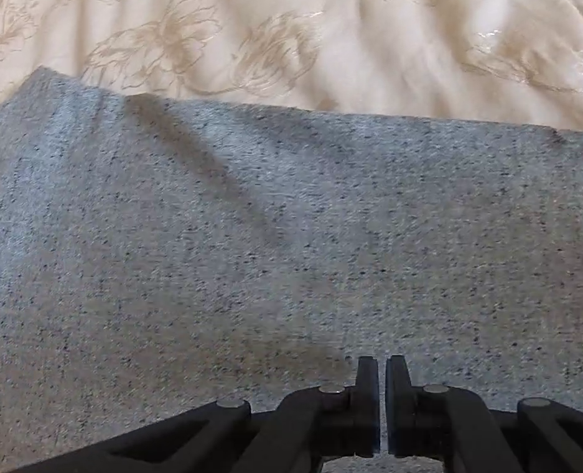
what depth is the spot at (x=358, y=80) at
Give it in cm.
Approx. 24.6 centimeters
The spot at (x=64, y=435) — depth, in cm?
Approx. 22.1 centimeters
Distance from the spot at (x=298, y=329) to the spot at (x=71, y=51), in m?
Approx. 0.273 meters
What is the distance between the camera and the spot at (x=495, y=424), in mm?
Approx. 77 millimeters
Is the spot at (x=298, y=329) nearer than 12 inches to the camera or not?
Yes
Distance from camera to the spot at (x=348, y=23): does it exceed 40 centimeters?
No
